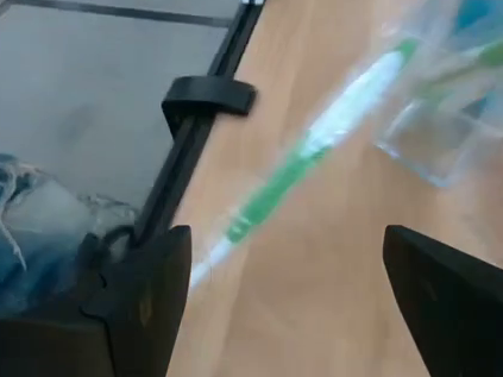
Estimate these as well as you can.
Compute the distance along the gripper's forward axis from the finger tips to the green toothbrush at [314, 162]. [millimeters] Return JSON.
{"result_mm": 110}
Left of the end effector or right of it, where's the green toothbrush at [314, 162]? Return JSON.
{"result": "right"}
